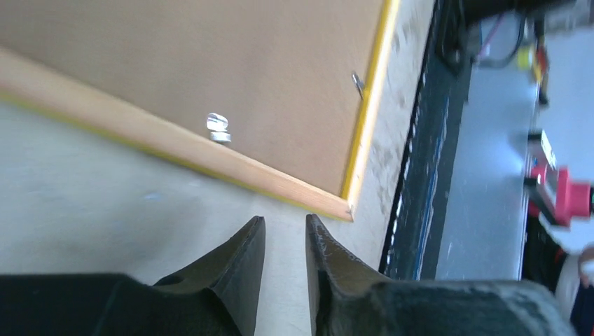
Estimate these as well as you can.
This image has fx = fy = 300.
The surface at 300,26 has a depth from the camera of 0.22 meters.
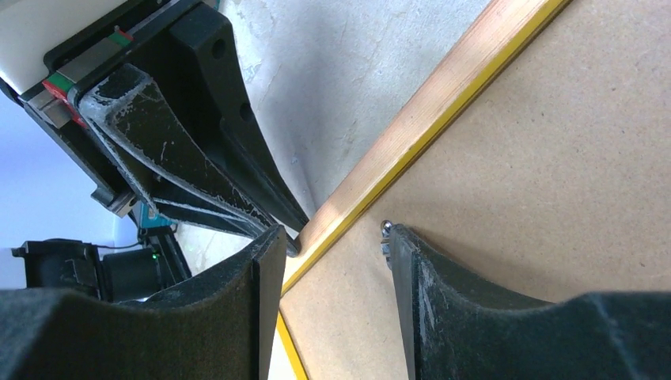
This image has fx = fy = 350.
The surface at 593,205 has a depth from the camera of 0.10 meters.
